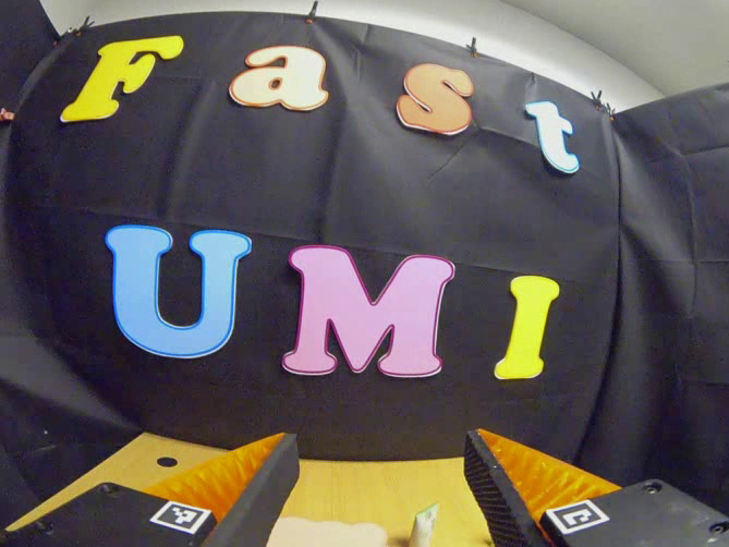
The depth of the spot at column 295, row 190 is 657 mm.
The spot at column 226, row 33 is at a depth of 603 mm.
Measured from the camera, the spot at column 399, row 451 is 731 mm away.
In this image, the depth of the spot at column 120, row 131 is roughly 586 mm.
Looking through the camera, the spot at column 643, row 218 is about 684 mm away.
